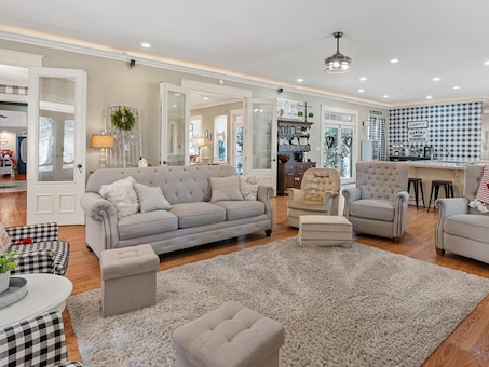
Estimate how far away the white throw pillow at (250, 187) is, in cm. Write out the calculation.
Edge pixels: (249, 175), (249, 200)
True span ~ 35.3 cm
Span in the image = 200 - 175 = 25 px
Focal length ~ 310 px
Distance = focal length * true span / span in the image = 310 * 35.3 / 25 = 437.7 cm
